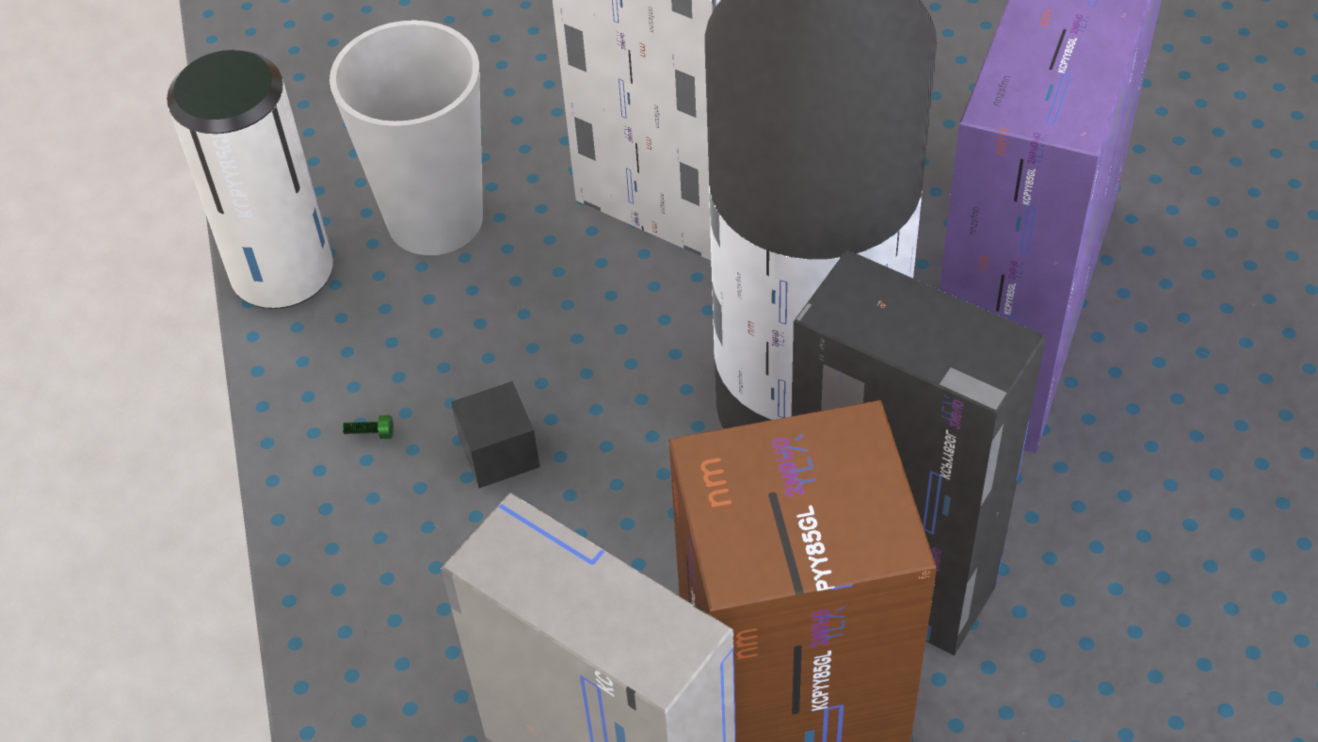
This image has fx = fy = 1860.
* **the spot at pixel (560, 97) depth estimate:** 1021 millimeters.
* **depth of the can at pixel (251, 176):** 858 millimeters.
* **closer to camera (the box at pixel (934, 409) vs the cup at pixel (424, 152)):** The box.
